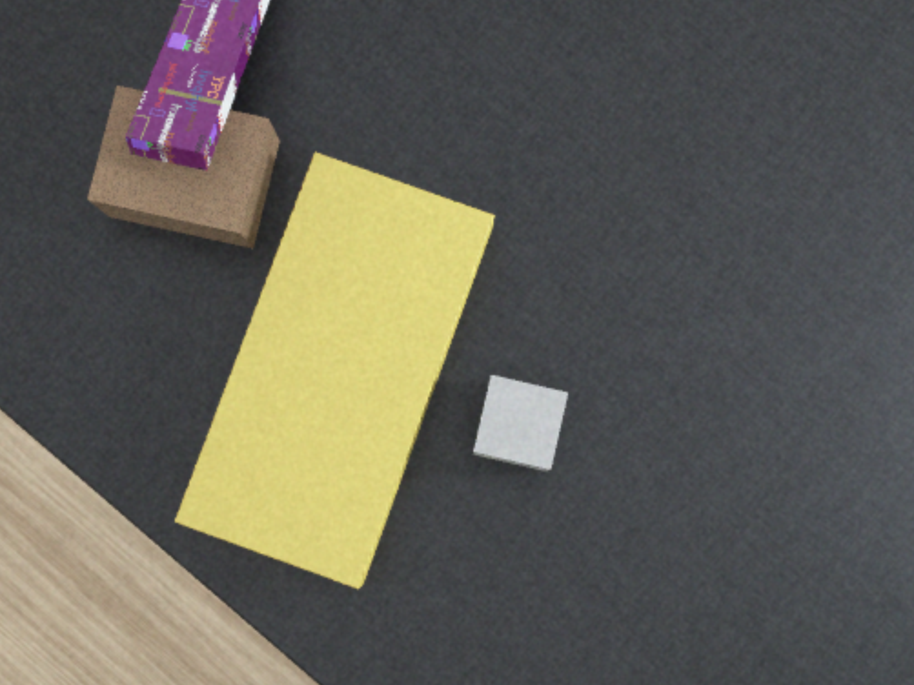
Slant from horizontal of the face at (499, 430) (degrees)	0
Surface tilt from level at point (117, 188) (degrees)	0
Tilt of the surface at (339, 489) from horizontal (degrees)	0
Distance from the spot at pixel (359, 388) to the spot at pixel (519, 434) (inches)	3.7
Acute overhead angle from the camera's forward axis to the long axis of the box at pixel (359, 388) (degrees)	20
